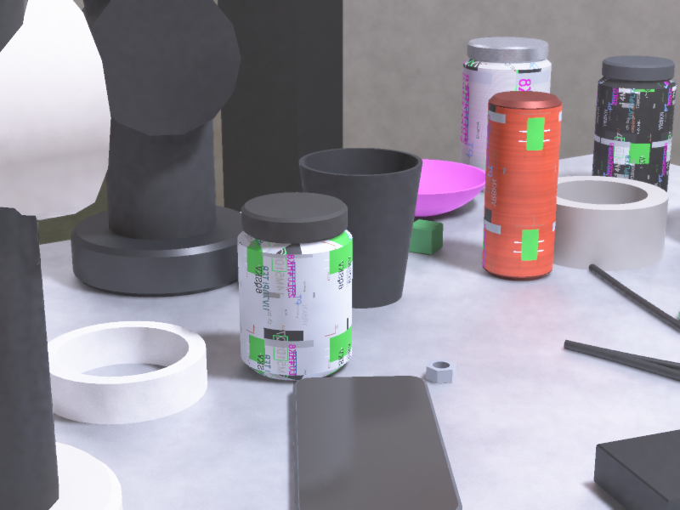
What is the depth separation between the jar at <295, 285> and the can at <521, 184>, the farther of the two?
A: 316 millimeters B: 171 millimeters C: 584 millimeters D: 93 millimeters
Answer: B
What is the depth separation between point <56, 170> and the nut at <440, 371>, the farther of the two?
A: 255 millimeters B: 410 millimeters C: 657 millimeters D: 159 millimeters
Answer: A
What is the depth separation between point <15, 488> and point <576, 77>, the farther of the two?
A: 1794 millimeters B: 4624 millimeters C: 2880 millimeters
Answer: C
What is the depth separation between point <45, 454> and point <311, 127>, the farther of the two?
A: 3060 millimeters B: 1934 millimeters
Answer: B
